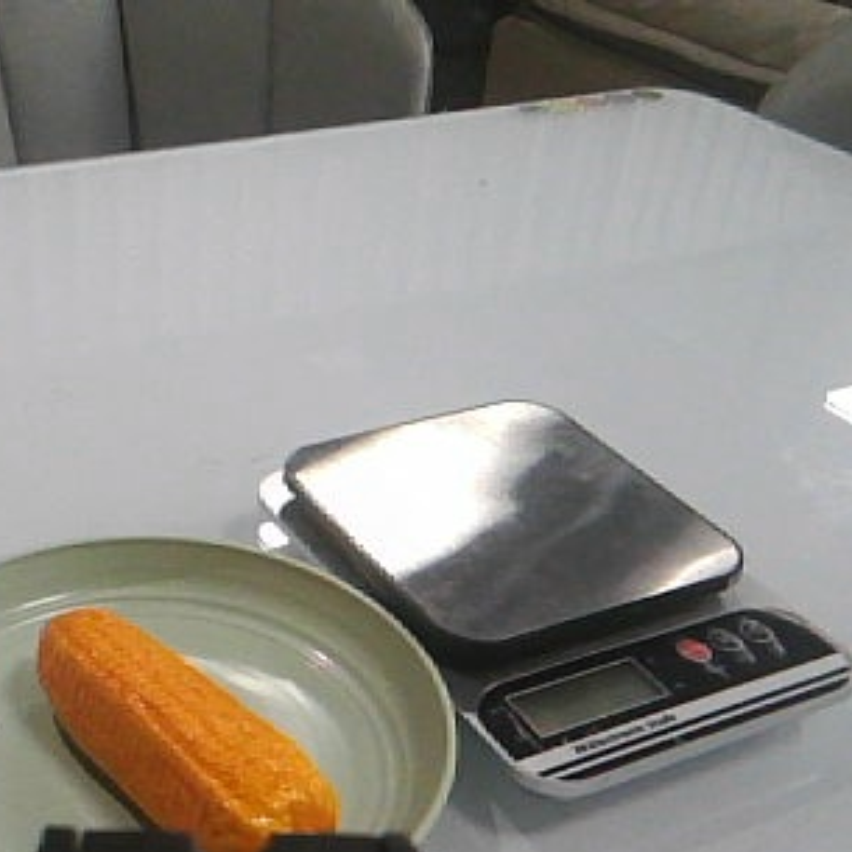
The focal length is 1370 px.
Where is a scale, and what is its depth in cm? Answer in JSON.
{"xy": [560, 585], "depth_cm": 49.2}
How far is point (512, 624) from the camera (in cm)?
47.1
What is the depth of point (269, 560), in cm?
50.9
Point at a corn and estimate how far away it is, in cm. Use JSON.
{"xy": [208, 769], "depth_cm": 39.6}
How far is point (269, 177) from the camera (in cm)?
92.1
